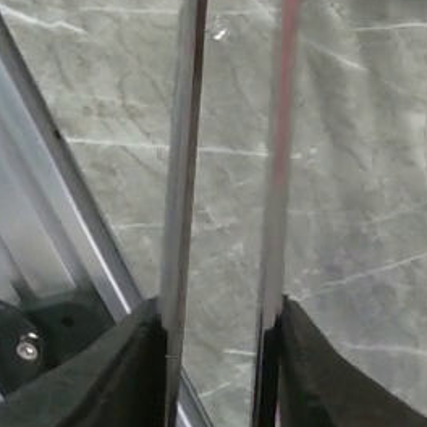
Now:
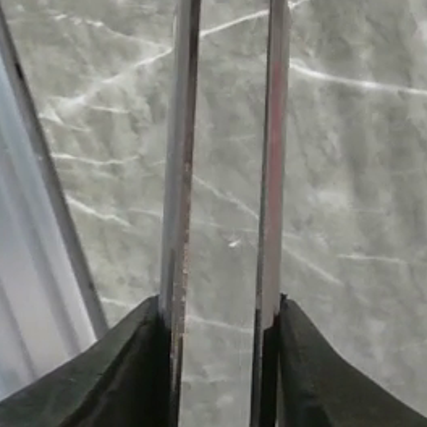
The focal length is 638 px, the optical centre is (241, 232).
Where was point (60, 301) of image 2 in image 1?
[18, 151]
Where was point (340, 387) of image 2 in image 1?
on the gripper
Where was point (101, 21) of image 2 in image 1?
out of view
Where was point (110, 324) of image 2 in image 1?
[84, 171]
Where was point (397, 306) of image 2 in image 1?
out of view
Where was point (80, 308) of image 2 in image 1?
[43, 156]
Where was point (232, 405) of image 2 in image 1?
[247, 254]
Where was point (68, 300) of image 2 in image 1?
[28, 147]
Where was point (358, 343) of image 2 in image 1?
[393, 149]
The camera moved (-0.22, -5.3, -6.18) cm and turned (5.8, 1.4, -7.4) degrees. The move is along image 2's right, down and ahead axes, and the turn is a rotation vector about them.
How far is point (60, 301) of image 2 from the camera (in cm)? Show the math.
Same point in image 1: (18, 151)
Lens distortion: small
With the camera's turn undone = (18, 151) rotated by (-5.8, -1.4, 7.4) degrees = (11, 186)
Disparity in y = 186 − 301 = -115 px
Pixels from centre = 186 − 232 = -46 px
Depth = (focal length × move down − pixels from centre × move ahead) ÷ disparity = (638 × (-5.3) − (-46) × (-6.18)) ÷ (-115) = (-3381.4 − 284.28) ÷ (-115) = -3665.68 ÷ (-115) = 31.9 cm
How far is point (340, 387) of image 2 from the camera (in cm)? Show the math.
Same point in image 1: it moves with the camera, so can't triangulate
Depth by eye ≈ 9.2 cm
